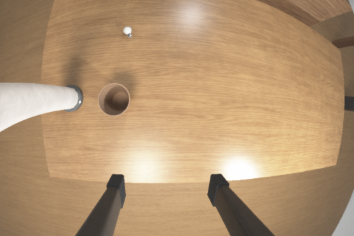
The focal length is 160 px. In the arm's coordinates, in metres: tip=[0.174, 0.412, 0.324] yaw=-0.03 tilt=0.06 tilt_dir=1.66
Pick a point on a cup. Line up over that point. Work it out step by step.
Cup: at (113, 100)
Spot straight below the gripper: (158, 125)
Gap right in the image ≈ -0.139 m
Gap up in the image ≈ 0.078 m
Image right, in the arm's axes = (cos(yaw), sin(yaw)) = (cos(-0.03), sin(-0.03)) = (1.000, -0.030)
Image up, in the arm's axes = (-sin(yaw), cos(yaw)) = (0.030, 1.000)
Move = gap right · image right + gap up · image up = -0.139 · (1.000, -0.030) + 0.078 · (0.030, 1.000) = (-0.137, 0.082) m
New position = tip + move = (0.174, 0.412) + (-0.137, 0.082) = (0.037, 0.494) m
Distance to move = √((-0.137)² + 0.082²) = 0.160 m
Lined up before the move (within 0.02 m)? 0.160 ≥ 0.02, so no
